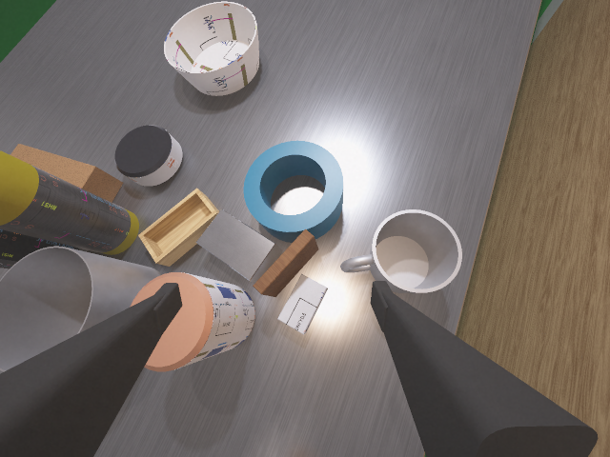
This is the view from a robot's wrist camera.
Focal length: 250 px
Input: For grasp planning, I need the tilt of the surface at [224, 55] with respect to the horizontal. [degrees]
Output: 0
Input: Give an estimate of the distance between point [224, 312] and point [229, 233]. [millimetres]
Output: 103
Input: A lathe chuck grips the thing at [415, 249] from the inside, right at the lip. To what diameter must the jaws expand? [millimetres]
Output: 70
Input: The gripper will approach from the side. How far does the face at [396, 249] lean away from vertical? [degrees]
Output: 90
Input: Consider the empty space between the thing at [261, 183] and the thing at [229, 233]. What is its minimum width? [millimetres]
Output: 9
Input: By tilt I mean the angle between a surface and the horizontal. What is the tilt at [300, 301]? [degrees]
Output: 0
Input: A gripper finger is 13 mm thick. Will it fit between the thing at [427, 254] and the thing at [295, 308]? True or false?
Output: true
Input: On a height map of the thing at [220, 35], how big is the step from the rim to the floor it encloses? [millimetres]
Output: 49
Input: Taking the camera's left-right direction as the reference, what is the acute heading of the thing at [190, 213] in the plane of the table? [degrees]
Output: 41
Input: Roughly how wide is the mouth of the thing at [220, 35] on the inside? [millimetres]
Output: 140
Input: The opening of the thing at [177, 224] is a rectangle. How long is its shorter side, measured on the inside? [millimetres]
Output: 38
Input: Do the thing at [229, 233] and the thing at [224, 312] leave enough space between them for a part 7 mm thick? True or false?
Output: true
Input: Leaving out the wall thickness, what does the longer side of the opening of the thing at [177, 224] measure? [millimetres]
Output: 84
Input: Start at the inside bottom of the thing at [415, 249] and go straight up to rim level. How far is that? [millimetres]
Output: 67
